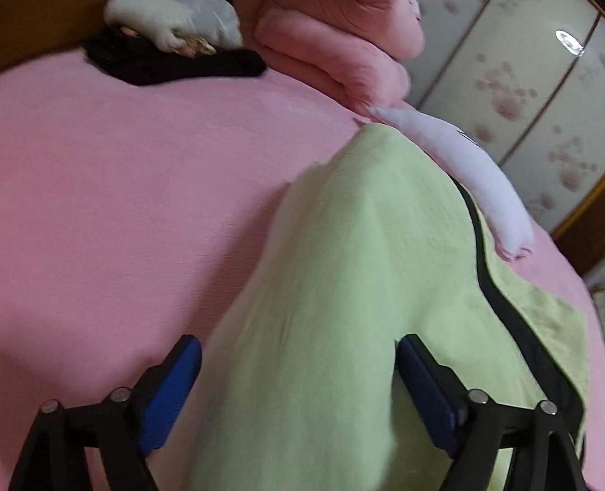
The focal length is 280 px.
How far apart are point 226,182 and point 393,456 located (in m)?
0.24

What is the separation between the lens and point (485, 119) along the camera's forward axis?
1.44 m

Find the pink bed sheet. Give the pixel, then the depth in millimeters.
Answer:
[93, 194], 178 millimeters

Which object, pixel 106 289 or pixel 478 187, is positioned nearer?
pixel 106 289

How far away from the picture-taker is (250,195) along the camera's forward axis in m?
0.25

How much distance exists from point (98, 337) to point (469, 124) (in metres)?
2.08

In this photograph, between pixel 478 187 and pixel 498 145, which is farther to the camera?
pixel 498 145

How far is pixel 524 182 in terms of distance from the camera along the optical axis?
148.7 centimetres

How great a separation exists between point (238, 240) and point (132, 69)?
14.12 inches

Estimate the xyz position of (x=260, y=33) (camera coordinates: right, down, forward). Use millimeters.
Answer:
(-96, -513, 524)

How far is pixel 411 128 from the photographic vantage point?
445mm

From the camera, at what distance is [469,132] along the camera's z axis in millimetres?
1558

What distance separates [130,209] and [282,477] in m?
0.20

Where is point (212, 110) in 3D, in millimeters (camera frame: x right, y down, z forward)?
(-122, -187, 339)

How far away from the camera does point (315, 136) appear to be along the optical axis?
41.3 cm

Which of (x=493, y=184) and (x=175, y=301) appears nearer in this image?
(x=175, y=301)

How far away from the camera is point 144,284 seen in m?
0.15

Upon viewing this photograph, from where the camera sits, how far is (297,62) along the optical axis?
57.1 centimetres

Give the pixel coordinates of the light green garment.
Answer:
(333, 320)
